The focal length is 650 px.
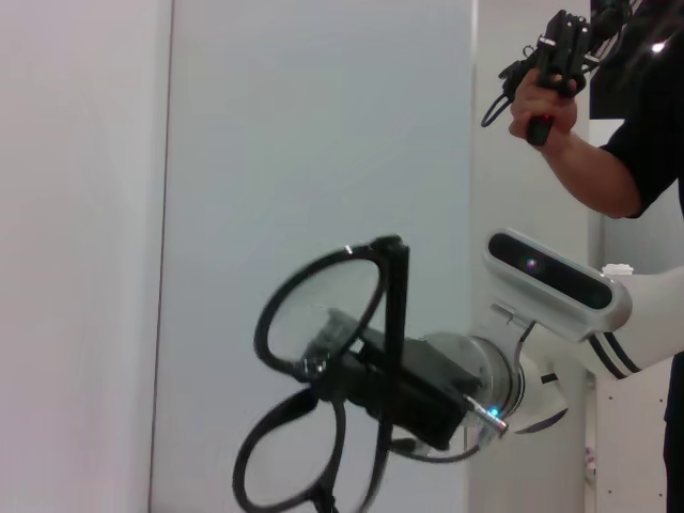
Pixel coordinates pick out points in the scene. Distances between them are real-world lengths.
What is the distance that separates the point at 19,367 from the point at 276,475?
0.350 meters

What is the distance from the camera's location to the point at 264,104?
2.690ft

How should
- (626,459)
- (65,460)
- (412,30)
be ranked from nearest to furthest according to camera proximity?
(65,460), (412,30), (626,459)

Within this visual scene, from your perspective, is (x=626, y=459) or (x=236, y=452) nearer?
(x=236, y=452)

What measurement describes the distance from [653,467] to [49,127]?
150.1 centimetres

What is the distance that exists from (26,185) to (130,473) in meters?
0.393

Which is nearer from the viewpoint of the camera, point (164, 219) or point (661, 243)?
point (164, 219)

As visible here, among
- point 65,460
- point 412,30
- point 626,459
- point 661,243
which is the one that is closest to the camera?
point 65,460

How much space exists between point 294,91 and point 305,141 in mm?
65

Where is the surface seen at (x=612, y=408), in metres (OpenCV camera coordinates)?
(0.686, 0.368, 1.626)

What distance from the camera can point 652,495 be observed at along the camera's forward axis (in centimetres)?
153.0

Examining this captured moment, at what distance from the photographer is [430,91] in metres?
0.773

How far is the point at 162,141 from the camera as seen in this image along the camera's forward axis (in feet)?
2.761

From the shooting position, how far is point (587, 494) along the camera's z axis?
5.462 feet

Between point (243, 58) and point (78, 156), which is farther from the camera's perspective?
point (243, 58)

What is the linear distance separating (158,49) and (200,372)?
16.26 inches

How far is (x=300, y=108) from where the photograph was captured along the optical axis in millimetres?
809

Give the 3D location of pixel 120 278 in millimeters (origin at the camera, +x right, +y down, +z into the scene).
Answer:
(-247, 21, 750)

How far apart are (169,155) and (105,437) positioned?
1.168ft

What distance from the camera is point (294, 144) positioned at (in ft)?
2.654

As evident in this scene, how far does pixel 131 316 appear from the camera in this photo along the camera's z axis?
0.781m

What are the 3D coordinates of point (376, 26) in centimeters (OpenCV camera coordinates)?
(5.0, -28.4, 79.2)

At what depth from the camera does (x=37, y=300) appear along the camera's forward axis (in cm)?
59.9
